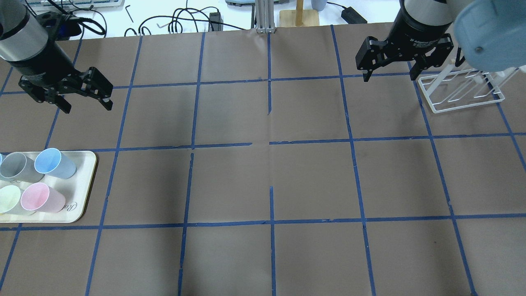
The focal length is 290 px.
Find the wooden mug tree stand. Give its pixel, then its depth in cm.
(299, 17), 114.9 cm
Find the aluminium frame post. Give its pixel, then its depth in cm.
(265, 21), 101.8 cm
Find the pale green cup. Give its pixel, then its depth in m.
(10, 195), 0.806 m
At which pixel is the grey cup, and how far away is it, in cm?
(18, 167), 82.4 cm
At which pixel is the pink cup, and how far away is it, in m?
(40, 196), 0.815 m
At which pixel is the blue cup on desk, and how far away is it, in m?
(319, 5), 1.179 m
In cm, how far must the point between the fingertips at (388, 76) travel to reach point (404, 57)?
7.4
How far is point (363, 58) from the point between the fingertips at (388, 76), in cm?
10.4
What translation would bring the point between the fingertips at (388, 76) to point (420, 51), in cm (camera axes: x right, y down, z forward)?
-0.5, -0.8, -12.7
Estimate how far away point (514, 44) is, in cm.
25.9
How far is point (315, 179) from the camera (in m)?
0.829
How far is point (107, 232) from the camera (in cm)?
79.8
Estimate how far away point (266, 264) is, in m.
0.741
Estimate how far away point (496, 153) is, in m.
0.832
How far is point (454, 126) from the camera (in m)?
0.870
